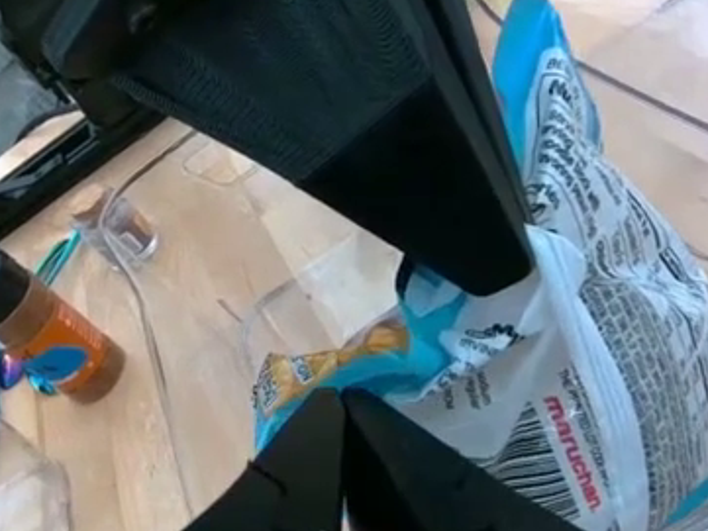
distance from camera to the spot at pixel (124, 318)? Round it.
~41 centimetres
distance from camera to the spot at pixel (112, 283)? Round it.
~45 centimetres
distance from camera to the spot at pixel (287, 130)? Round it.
~10 centimetres
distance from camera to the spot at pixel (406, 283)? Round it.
~12 centimetres
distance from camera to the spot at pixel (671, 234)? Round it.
~14 centimetres
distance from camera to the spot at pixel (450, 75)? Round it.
~10 centimetres
